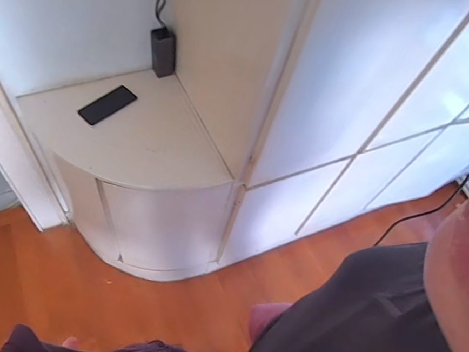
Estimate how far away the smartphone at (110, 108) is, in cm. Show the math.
Opposite edges: (83, 120), (132, 91)
True size parallel to the image plane ≈ 15.6 cm
Size in the image = sqrt((132 - 83)^2 + (120 - 91)^2) = 57 px
Focal length ≈ 360 px
Depth = focal length * true size / size in the image = 360 * 15.6 / 57 = 98.5 cm
